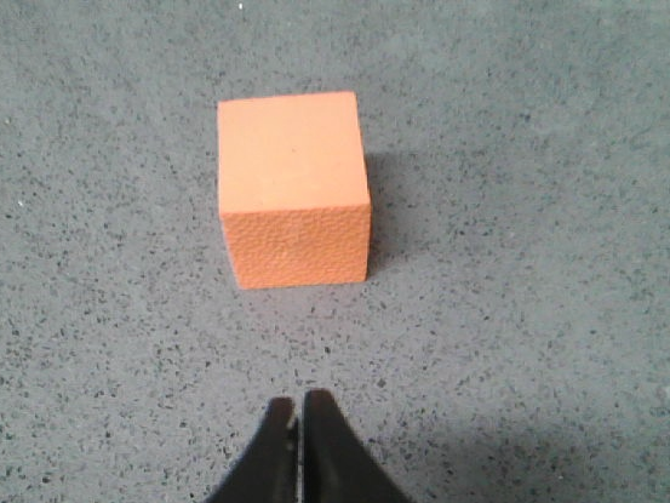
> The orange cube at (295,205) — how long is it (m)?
About 0.082 meters
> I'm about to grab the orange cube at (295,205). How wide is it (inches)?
About 2.2 inches
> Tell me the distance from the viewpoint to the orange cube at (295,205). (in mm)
About 226 millimeters
